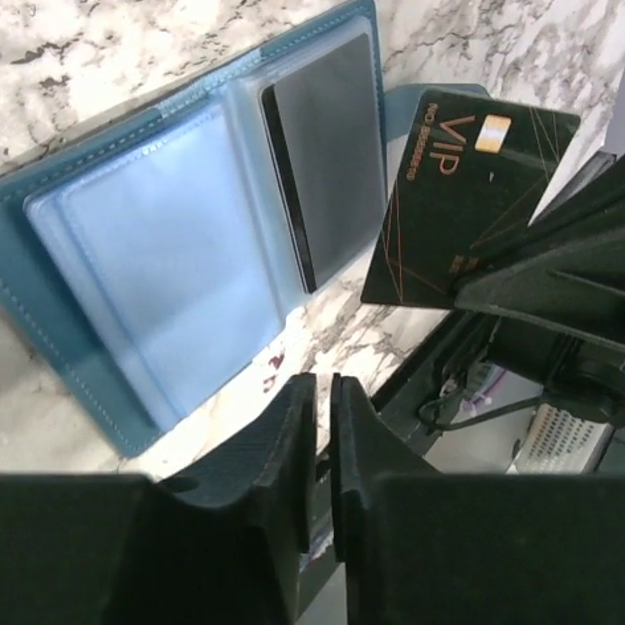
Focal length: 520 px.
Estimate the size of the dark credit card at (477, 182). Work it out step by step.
Actual span: about 8.0 cm
Opposite edges: (438, 308), (502, 103)
Span in pixels = sqrt((502 - 438)^2 + (308 - 103)^2) = 215 px
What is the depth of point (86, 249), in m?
0.130
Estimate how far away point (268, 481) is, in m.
0.076
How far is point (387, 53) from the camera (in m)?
0.214
